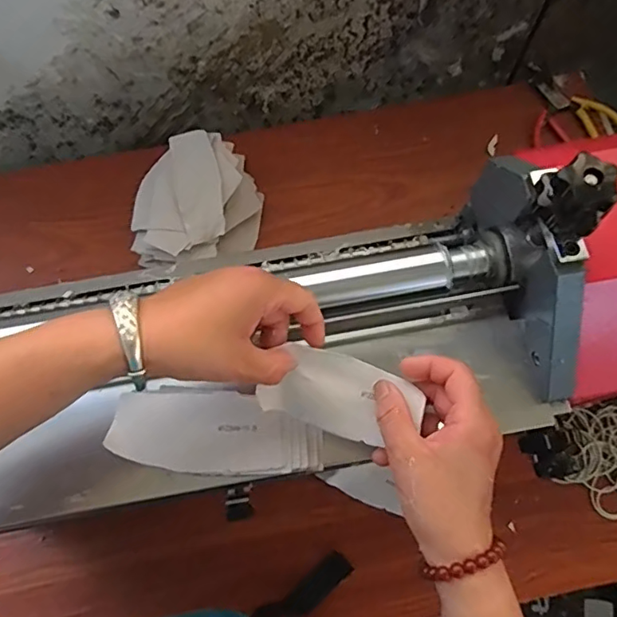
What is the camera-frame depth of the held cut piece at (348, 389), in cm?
36.8
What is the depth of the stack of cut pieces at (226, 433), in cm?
40.1
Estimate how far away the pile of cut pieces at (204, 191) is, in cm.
64.1
